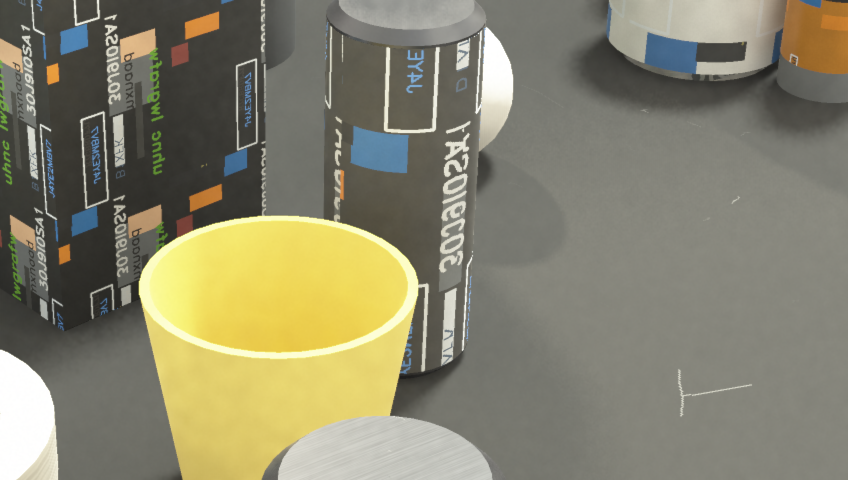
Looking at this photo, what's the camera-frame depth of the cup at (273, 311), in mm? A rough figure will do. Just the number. 612
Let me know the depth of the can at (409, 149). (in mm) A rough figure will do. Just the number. 618
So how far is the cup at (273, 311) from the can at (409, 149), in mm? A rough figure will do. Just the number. 69
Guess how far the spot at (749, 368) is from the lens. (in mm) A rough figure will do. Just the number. 682
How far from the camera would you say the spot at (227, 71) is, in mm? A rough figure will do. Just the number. 695
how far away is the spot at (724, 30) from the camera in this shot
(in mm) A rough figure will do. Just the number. 883
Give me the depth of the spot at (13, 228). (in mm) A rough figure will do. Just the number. 687
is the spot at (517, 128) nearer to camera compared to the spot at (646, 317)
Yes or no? no
